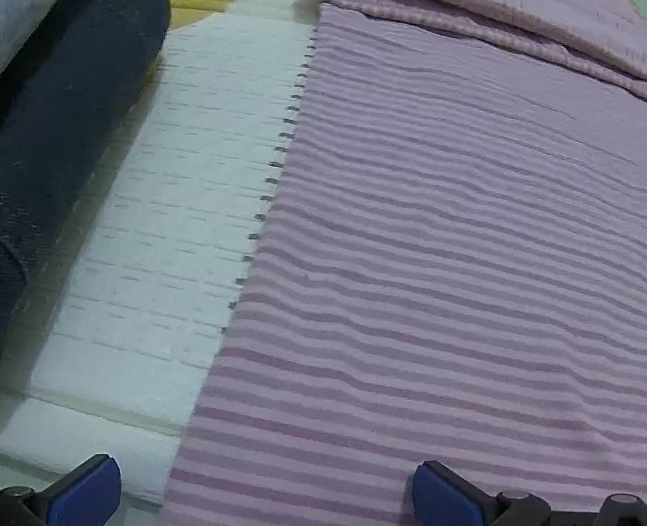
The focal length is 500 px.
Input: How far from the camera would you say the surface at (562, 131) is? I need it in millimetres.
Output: The surface at (562, 131) sits about 270 mm away.
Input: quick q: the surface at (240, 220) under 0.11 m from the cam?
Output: No.
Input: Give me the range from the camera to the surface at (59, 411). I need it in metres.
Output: Roughly 0.147 m from the viewpoint.
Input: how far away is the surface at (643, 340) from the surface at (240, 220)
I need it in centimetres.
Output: Roughly 19.2 cm in a straight line.
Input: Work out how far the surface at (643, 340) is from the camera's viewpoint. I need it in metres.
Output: 0.198 m from the camera.
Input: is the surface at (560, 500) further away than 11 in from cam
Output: No.
